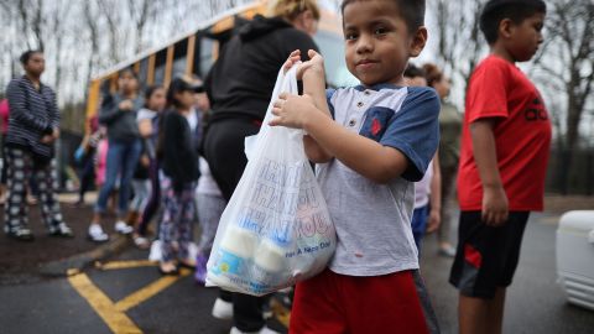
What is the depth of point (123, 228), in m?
5.512
